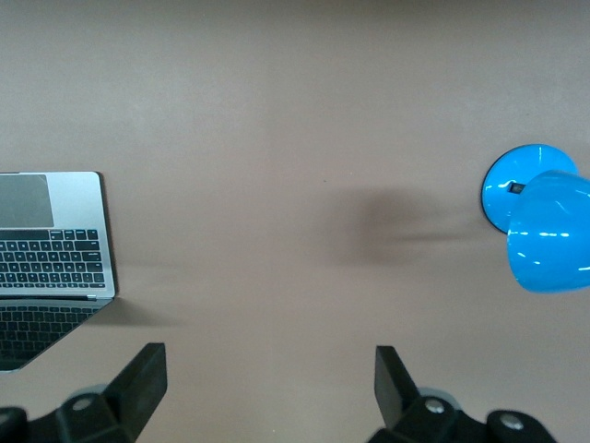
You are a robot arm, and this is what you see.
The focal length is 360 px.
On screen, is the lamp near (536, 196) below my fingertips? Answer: No.
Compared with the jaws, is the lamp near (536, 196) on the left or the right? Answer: Should be right.
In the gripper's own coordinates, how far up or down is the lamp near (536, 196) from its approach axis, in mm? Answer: It's 65 mm up.
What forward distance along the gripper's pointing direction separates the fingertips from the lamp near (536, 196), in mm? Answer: That'd be 161 mm.
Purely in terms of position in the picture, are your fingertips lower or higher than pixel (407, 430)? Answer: The fingertips are higher in the picture.
